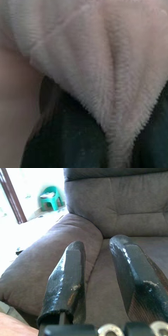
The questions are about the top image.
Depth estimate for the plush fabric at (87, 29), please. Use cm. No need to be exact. Around 6 centimeters.
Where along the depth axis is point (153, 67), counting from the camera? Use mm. 63 millimeters or so.
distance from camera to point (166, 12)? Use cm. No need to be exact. Somewhere near 7 centimeters.
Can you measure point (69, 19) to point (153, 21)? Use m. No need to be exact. Straight line: 0.02 meters.
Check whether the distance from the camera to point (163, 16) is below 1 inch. Nope
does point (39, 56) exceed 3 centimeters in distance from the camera Yep
